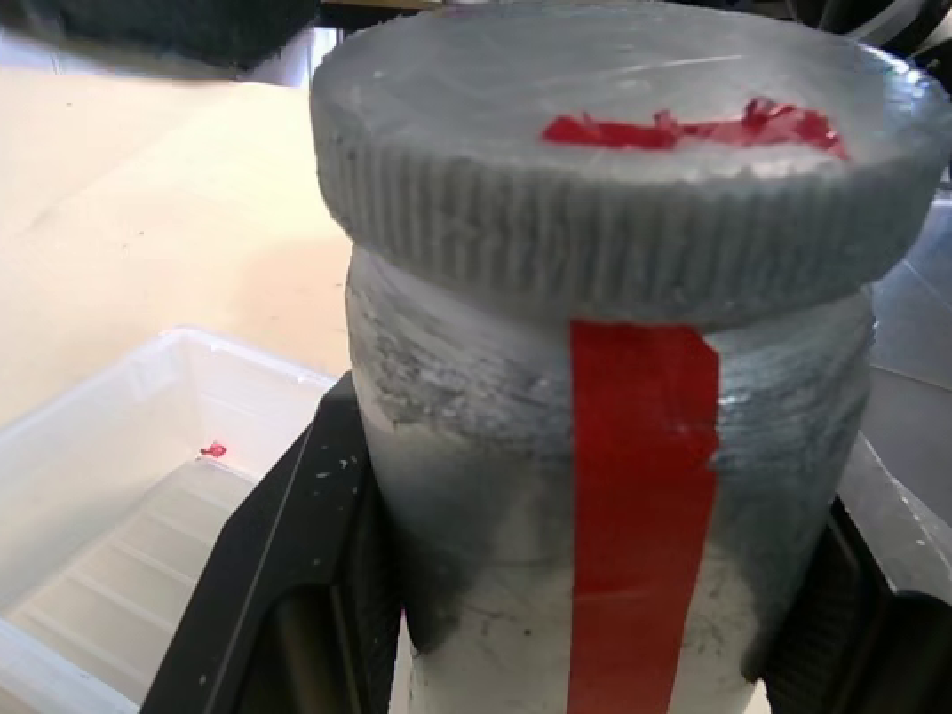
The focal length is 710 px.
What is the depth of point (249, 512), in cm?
6.5
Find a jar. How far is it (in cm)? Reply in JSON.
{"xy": [620, 563], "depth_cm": 5.7}
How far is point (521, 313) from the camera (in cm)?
5.1
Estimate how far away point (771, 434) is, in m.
0.054
